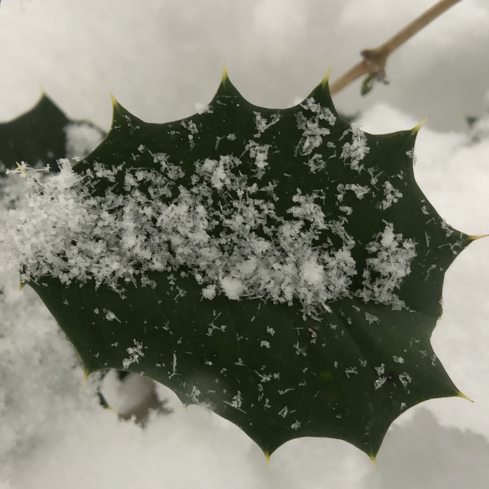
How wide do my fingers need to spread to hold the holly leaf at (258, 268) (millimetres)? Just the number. 50
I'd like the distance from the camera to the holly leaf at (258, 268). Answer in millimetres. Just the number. 74
